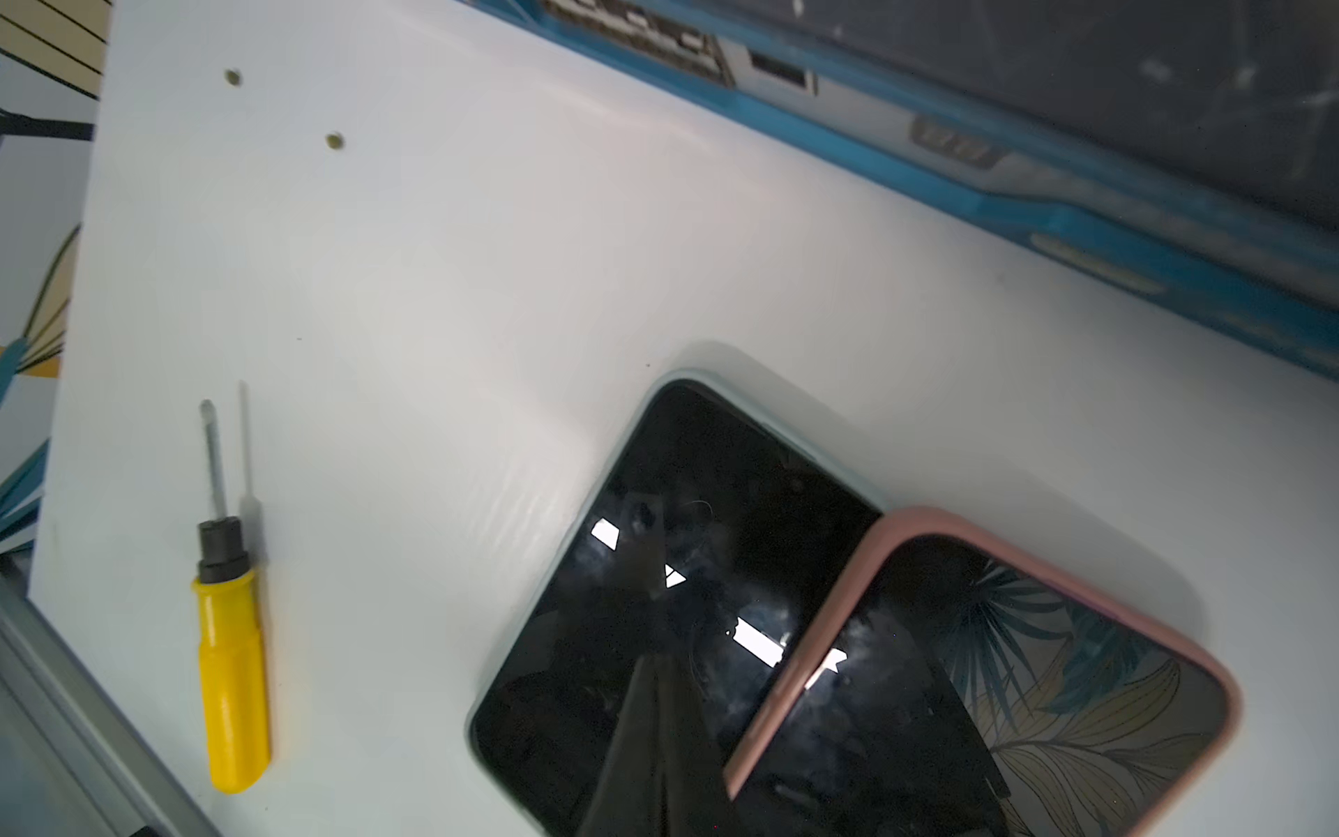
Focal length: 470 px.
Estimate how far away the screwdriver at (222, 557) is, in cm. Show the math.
Actual size ~ 15.7 cm
Edges: (208, 400), (243, 790)
Size in pixels = sqrt((243 - 208)**2 + (790 - 400)**2) = 392 px
Depth = focal length * actual size / size in pixels = 470 * 15.7 / 392 = 18.8 cm
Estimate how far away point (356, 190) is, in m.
0.165
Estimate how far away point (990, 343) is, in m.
0.108
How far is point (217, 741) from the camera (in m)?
0.197
